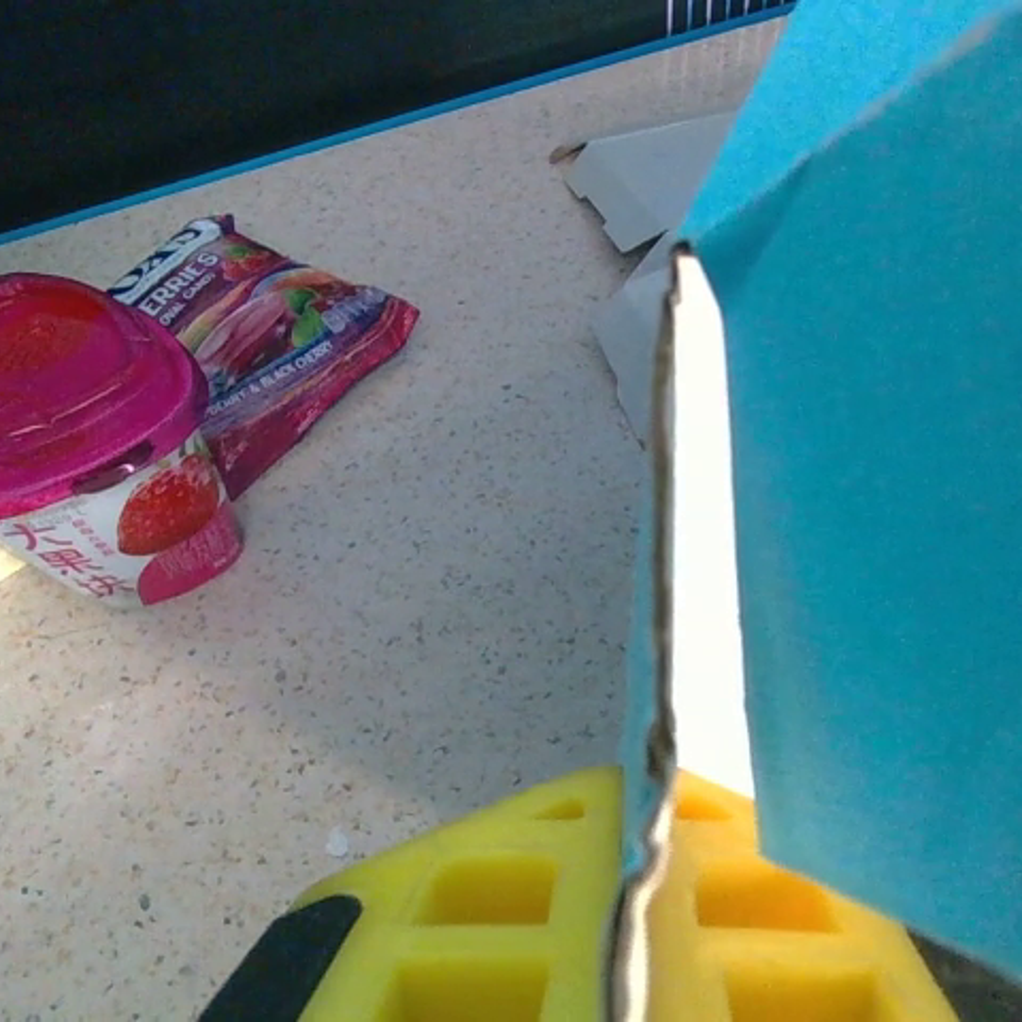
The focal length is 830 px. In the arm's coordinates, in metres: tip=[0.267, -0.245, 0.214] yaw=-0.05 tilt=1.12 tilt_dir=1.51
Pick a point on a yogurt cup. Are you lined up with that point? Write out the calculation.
Yogurt cup: pixel (71, 403)
Going straight down, the gripper lands at: (610, 1017)
Error right in the image ≈ -0.171 m
Error up in the image ≈ 0.147 m
Image right, in the arm's axes = (cos(yaw), sin(yaw)) = (cos(-0.05), sin(-0.05)) = (0.999, -0.050)
Image up, in the arm's axes = (-sin(yaw), cos(yaw)) = (0.050, 0.999)
Move = error right × image right + error up × image up = -0.171 × (0.999, -0.050) + 0.147 × (0.050, 0.999) = (-0.163, 0.155) m
New position = tip + move = (0.267, -0.245) + (-0.163, 0.155) = (0.104, -0.090) m
Distance to move = √((-0.163)² + 0.155²) = 0.225 m
Lined up (within 0.02 m)? 0.225 ≥ 0.02, so no
